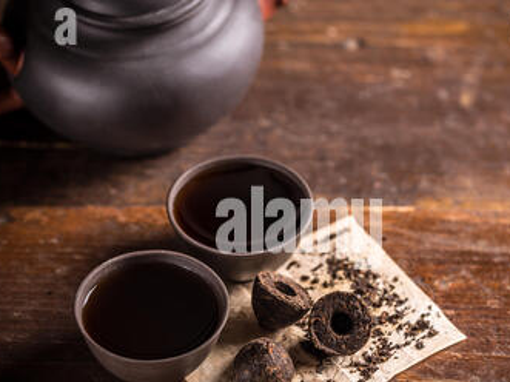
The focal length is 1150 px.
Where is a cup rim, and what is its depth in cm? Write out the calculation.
Position in the image: (157, 256)
Endpoints: (76, 298), (228, 301)
Size in the image = sqrt((228 - 76)**2 + (301 - 298)**2) = 152 px
Real size ~ 6.4 cm
Depth = focal length * real size / size in the image = 1150 * 6.4 / 152 = 48.4 cm
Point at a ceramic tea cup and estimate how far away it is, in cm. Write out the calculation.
Position in the image: (162, 364)
Endpoints: (87, 342), (228, 296)
Size in the image = sqrt((228 - 87)**2 + (342 - 296)**2) = 148 px
Real size ~ 6.1 cm
Depth = focal length * real size / size in the image = 1150 * 6.1 / 148 = 47.4 cm
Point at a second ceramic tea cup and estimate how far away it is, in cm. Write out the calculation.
Position in the image: (228, 182)
Endpoints: (167, 208), (312, 217)
Size in the image = sqrt((312 - 167)**2 + (217 - 208)**2) = 145 px
Real size ~ 6.6 cm
Depth = focal length * real size / size in the image = 1150 * 6.6 / 145 = 52.3 cm
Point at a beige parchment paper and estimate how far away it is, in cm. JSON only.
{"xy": [308, 370], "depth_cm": 50.2}
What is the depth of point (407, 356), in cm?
51.0
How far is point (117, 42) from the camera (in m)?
0.52
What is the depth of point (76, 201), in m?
0.57
